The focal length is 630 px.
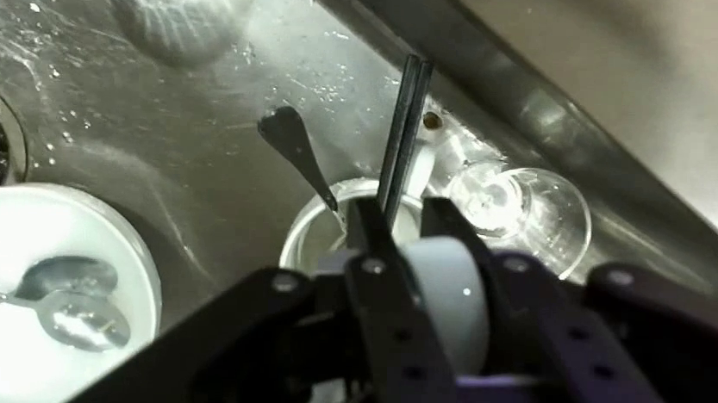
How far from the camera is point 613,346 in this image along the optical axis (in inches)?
3.89

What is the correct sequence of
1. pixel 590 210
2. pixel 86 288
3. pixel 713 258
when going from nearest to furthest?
pixel 713 258 → pixel 590 210 → pixel 86 288

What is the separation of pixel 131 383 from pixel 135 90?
36.3cm

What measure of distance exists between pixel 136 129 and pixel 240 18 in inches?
4.15

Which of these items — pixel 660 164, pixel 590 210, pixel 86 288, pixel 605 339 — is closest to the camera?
pixel 605 339

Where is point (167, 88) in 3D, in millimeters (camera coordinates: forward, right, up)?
(420, -131, 78)

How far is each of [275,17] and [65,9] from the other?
14.0 centimetres

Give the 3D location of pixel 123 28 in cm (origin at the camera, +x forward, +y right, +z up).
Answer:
(40.7, -15.7, 11.6)

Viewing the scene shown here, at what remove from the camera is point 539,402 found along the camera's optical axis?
9.5 centimetres

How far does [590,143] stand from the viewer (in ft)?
0.956

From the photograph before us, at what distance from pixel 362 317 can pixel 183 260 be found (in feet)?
1.225

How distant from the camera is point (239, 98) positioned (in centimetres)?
42.5

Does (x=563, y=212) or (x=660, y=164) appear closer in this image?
(x=660, y=164)

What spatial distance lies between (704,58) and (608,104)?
0.123 ft

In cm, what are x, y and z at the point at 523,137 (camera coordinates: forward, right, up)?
(42.5, 10.6, 4.2)

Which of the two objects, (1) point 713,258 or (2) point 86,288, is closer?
(1) point 713,258

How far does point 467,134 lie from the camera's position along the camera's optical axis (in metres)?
0.432

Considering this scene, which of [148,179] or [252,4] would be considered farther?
[148,179]

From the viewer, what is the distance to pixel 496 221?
1.460 feet

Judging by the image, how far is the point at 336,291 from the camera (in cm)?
12.7

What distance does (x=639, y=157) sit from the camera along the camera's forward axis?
257 millimetres

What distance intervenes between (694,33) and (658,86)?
0.022 m

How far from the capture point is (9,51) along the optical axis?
40.5cm
